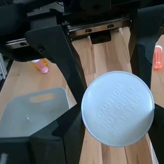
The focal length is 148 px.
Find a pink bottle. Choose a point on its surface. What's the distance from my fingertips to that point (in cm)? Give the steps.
Where the fingertips would meet: pixel (118, 106), depth ≈ 10.9 cm
Pink bottle: pixel (158, 56), depth ≈ 37.0 cm
Forward = object depth − fingertip depth = 37.0 − 10.9 = 26.1 cm
Right of the fingertips ≈ 12.6 cm
Down from the fingertips ≈ -8.1 cm
Straight-line distance = √(forward² + right² + down²) = √(26.1² + 12.6² + (-8.1)²) = 30.1 cm
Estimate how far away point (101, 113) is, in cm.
8.7
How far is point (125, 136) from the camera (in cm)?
8.5
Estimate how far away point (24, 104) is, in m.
0.314
